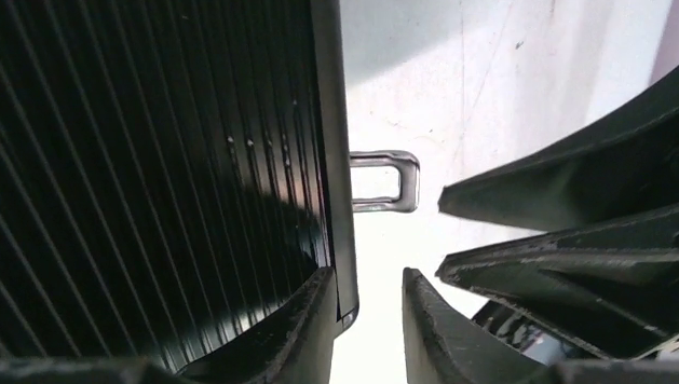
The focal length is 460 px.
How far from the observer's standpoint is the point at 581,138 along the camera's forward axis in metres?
0.17

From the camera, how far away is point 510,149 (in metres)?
0.37

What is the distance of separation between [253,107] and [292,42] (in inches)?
0.71

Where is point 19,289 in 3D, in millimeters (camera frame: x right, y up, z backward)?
(-59, -18, -89)

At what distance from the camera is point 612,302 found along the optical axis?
0.511 ft

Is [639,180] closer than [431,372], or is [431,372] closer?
[431,372]

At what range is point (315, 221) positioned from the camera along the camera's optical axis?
0.453 ft

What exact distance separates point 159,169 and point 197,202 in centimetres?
1.2

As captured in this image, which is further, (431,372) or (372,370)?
(372,370)

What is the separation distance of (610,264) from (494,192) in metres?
0.05

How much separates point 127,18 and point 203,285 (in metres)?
0.06

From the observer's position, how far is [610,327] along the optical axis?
0.550 ft

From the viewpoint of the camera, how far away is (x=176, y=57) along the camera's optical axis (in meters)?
0.10

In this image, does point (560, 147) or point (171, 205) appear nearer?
point (171, 205)

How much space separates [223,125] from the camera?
4.20 inches

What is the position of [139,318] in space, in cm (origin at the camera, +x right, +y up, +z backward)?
(-4.6, -2.9, -10.8)

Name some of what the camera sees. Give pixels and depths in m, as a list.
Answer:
- lid (126, 153): 0.094 m

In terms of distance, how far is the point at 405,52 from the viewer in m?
0.24
